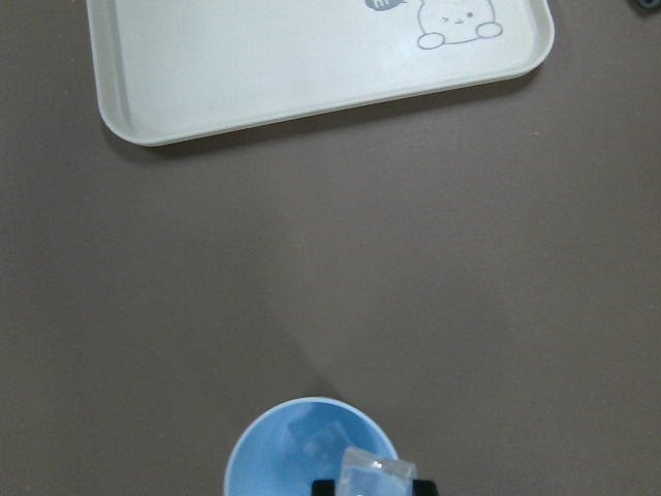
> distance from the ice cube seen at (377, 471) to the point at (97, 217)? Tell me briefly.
Around 24.7 centimeters, point to point.
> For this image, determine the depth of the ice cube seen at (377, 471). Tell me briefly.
Roughly 15.7 centimeters from the viewpoint.
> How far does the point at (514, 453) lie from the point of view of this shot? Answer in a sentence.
It's roughly 28.3 centimeters from the lens.
